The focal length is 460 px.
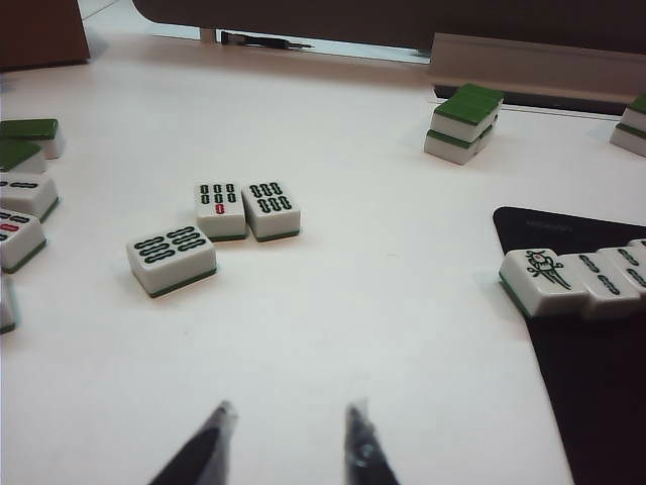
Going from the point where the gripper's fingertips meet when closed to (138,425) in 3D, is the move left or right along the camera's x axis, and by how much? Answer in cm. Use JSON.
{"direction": "left", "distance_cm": 8.0}

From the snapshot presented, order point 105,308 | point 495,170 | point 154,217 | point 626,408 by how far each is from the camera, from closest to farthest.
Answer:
point 626,408 < point 105,308 < point 154,217 < point 495,170

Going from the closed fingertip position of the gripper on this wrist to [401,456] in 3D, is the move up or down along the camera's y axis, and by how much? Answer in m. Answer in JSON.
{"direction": "down", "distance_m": 0.060}

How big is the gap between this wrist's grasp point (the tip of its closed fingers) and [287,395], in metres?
0.144

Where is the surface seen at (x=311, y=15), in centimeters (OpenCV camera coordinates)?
(-2.8, -31.8, 64.1)

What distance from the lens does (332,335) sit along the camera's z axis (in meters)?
0.266

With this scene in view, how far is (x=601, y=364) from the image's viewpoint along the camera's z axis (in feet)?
0.866

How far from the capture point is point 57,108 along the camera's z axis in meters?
0.478

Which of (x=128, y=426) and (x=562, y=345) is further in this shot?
(x=562, y=345)

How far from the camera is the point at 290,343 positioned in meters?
0.259

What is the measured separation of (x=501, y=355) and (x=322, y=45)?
621mm

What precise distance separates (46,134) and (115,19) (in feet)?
1.565

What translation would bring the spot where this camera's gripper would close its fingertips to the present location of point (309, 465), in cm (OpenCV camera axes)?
(-0.1, 6.1, 11.1)

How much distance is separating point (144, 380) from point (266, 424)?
2.65 inches

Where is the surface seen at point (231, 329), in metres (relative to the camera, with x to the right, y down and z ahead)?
(-0.057, 0.049, 0.263)

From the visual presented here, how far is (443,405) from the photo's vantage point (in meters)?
0.236

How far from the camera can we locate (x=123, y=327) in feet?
0.848

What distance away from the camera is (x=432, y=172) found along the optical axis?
17.23 inches

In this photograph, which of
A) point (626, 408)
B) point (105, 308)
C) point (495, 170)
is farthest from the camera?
point (495, 170)

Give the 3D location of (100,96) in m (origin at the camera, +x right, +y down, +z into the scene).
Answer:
(-0.257, -0.163, 0.511)

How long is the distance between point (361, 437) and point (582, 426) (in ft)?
0.646

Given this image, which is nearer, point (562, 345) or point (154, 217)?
point (562, 345)

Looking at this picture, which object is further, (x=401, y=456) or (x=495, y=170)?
(x=495, y=170)

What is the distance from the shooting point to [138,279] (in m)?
0.289

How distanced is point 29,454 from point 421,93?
0.562m

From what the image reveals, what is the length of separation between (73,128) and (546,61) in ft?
1.932

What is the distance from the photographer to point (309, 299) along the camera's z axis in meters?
0.288
